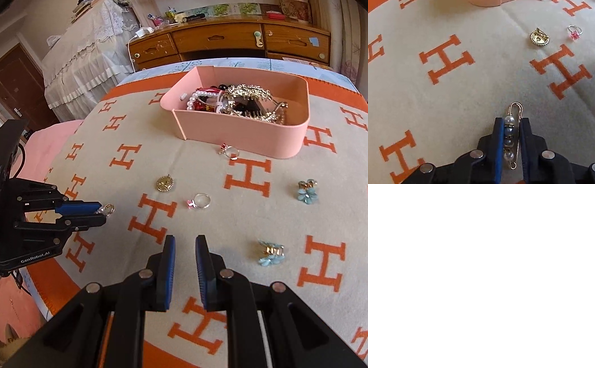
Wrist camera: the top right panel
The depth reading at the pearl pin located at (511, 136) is 4.7 inches.
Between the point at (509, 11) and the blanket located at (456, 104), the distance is 4.7 inches.
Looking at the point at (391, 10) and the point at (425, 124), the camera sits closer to the point at (425, 124).
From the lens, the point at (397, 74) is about 6.3 inches away.
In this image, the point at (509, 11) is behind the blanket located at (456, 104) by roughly 1.1 inches.
